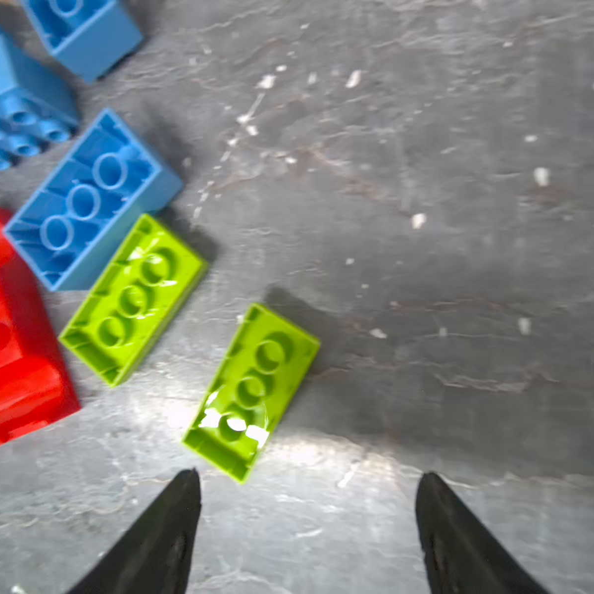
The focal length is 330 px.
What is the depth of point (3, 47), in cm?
12.3
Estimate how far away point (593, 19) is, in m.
0.130
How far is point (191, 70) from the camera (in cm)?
14.7
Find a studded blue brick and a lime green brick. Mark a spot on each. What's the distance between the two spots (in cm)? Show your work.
Studded blue brick: at (90, 33), depth ≈ 13.0 cm
Lime green brick: at (272, 351), depth ≈ 13.7 cm
Offset in the image plane ≈ 13.7 cm
Depth offset = 13.7 − 13.0 = 0.7 cm
Total distance = √(offset in the image plane² + depth offset²) = √(13.7² + 0.7²) = 13.7 cm
